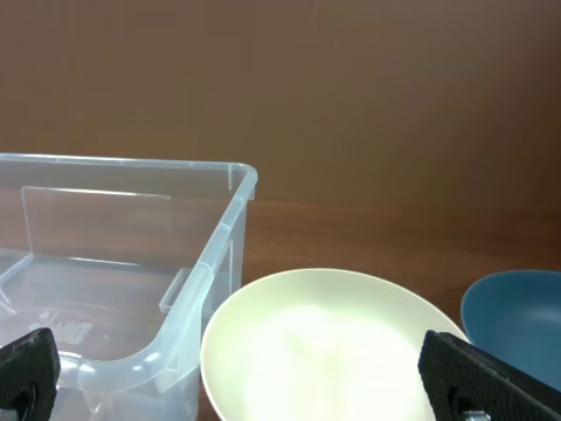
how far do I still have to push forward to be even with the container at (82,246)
~330 millimetres
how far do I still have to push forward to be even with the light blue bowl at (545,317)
~210 millimetres
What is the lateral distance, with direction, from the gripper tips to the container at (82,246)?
left: 207 millimetres
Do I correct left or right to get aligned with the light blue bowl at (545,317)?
right
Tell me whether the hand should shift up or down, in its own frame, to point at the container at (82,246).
down
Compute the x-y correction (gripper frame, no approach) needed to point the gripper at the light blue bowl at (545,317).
right: 278 millimetres and down: 169 millimetres
